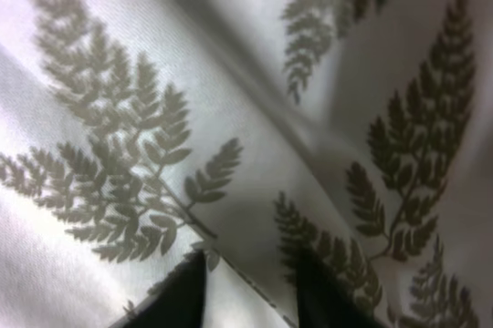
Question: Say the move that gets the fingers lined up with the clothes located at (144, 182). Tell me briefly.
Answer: The move is 32 millimetres to the left and 28 millimetres up.

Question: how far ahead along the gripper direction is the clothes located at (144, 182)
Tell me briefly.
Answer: Around 7 millimetres forward.

